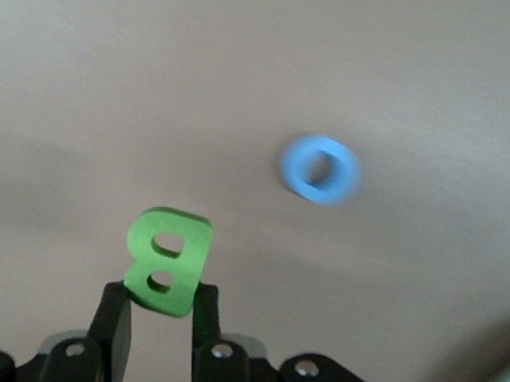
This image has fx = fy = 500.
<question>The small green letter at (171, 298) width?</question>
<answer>Approx. 2.3cm</answer>
